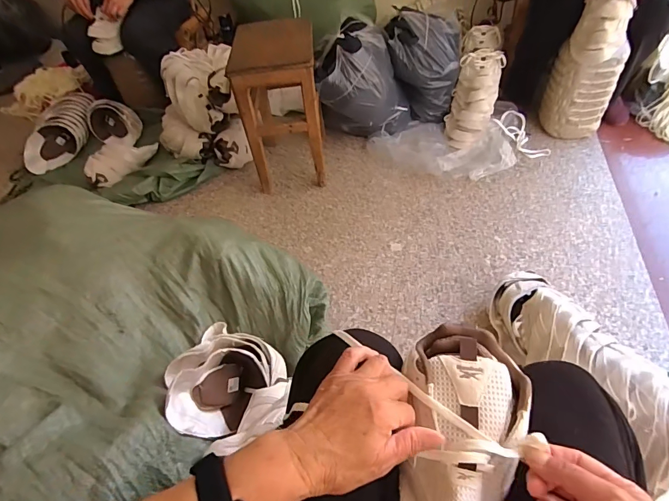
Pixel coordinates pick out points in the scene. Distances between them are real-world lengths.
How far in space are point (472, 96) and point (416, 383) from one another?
4.018 ft

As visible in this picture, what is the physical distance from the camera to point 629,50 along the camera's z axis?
1.15 meters

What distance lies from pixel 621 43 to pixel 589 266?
27.28 inches

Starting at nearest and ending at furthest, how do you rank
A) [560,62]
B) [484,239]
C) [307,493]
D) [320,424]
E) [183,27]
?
[307,493] → [320,424] → [484,239] → [560,62] → [183,27]

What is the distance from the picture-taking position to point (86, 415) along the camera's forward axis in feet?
1.92

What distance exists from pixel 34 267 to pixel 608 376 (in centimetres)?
106.2

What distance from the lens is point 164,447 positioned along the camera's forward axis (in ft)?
1.91

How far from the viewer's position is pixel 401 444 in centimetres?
31.5

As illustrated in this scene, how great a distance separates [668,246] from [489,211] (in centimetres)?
46.2

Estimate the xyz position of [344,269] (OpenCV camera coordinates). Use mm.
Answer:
(27, 53, 1062)

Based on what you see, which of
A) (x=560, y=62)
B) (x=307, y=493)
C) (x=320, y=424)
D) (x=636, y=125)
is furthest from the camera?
(x=636, y=125)

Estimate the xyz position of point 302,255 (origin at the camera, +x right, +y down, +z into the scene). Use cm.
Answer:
(-9.1, 1.5, 110.8)

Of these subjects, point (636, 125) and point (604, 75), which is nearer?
point (604, 75)

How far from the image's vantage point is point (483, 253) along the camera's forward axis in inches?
41.77

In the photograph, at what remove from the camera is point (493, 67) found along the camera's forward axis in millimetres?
1321

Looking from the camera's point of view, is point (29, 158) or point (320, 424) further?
point (29, 158)

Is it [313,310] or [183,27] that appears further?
[183,27]

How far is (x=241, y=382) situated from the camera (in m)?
0.80

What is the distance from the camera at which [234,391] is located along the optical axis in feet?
2.49

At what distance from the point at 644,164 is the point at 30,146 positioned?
6.888 ft

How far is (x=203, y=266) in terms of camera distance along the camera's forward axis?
0.83m

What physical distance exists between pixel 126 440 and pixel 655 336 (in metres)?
1.08

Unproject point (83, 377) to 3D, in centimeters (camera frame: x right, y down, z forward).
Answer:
(-42.2, 21.3, 64.8)
